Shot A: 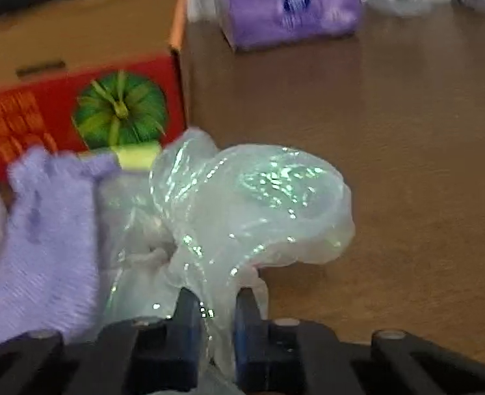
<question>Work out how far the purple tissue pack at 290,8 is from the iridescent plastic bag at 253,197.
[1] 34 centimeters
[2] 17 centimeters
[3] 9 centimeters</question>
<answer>1</answer>
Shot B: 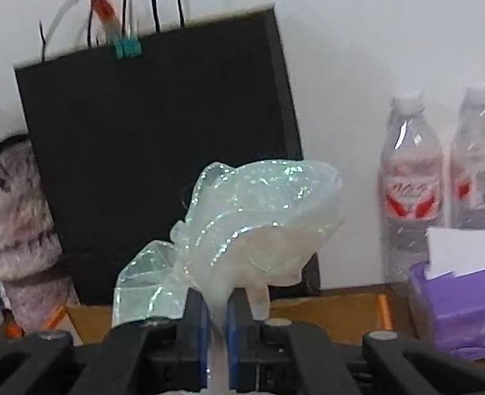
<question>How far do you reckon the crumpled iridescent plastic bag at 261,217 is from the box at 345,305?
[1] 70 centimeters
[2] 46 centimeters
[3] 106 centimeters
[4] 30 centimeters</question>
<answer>4</answer>
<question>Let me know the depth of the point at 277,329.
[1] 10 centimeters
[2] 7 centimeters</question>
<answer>1</answer>
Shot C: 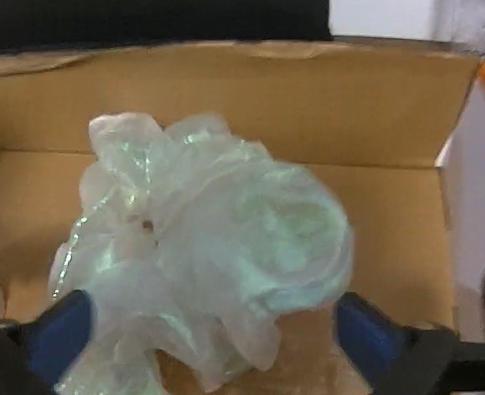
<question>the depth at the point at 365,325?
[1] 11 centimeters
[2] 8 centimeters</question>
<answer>1</answer>
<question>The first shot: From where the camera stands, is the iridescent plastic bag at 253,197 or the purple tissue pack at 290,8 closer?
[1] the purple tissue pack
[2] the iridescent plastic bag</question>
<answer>2</answer>
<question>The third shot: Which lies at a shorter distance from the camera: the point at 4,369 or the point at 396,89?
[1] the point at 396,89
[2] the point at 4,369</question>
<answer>2</answer>
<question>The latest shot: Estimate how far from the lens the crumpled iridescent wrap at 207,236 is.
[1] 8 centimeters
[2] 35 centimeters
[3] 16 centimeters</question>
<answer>3</answer>
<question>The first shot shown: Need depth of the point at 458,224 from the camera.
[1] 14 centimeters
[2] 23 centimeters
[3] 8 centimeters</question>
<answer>2</answer>
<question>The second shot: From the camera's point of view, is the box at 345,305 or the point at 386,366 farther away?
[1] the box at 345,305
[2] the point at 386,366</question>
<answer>1</answer>
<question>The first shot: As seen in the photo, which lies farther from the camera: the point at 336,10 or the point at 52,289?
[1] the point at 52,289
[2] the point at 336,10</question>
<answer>2</answer>
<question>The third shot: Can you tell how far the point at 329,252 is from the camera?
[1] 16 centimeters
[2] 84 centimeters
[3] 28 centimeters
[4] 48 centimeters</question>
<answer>1</answer>
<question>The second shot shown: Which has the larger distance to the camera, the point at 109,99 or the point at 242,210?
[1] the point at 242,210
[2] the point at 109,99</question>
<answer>2</answer>
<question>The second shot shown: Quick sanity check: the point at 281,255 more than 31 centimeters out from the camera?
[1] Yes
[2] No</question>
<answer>2</answer>
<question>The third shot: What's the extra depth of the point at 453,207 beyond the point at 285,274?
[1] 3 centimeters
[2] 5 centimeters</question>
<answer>2</answer>
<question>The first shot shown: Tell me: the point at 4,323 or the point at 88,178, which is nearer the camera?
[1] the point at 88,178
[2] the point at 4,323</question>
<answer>2</answer>
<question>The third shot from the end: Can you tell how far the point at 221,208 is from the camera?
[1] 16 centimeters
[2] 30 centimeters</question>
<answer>1</answer>
